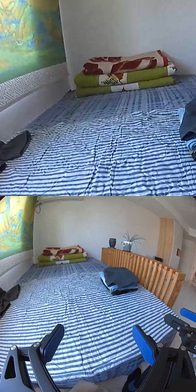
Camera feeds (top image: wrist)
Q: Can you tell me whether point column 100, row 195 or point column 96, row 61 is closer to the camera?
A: point column 100, row 195
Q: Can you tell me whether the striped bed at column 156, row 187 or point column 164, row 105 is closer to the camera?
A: the striped bed at column 156, row 187
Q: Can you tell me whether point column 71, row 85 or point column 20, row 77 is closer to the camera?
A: point column 20, row 77
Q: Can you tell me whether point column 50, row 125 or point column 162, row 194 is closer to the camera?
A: point column 162, row 194
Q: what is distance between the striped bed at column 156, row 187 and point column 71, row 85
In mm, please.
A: about 1874 mm
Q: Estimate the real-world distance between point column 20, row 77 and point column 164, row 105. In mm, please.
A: about 982 mm
